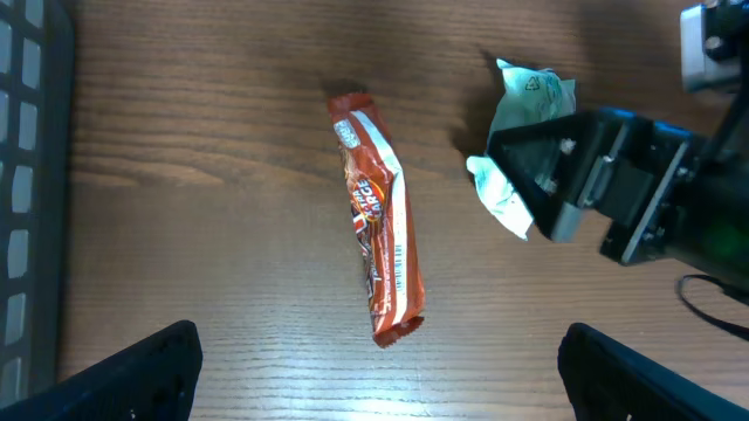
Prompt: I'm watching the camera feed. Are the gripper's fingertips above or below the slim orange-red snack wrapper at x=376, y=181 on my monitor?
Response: below

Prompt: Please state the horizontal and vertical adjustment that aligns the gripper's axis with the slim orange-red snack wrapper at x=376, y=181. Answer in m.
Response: left 0.001; down 0.023

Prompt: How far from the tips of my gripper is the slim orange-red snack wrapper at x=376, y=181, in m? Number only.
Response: 0.171

